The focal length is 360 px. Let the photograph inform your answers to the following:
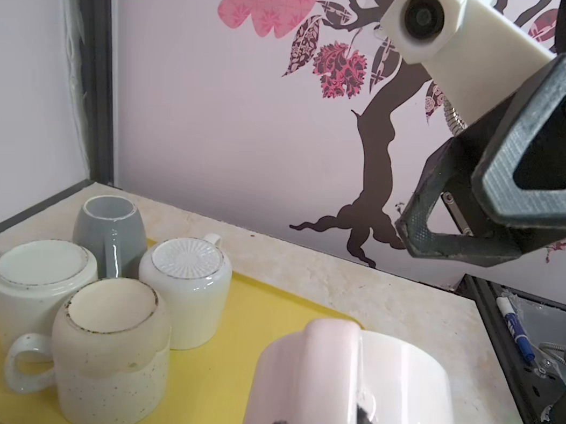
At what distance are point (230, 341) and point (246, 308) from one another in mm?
58

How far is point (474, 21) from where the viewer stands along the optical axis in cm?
17.2

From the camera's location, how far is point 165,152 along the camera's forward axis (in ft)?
2.331

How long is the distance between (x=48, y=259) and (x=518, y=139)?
390mm

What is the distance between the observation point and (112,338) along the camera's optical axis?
27.9 centimetres

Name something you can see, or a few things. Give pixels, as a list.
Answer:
- mug (407, 406)

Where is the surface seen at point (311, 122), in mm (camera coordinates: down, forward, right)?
(-141, 629, 52)

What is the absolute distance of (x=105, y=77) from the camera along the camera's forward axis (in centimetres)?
66.5

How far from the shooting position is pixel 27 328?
0.333 meters

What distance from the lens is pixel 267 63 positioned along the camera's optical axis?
61.1cm

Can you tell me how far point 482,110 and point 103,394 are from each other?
0.326 m

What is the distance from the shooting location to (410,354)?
11.5 centimetres

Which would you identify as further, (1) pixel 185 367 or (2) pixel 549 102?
(1) pixel 185 367

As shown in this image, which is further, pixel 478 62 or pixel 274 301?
pixel 274 301

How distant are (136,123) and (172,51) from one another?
14.4cm

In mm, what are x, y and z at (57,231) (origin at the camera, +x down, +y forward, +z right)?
(28, 535, -312)

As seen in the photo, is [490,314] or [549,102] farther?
[490,314]

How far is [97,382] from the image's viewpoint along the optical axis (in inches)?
11.15
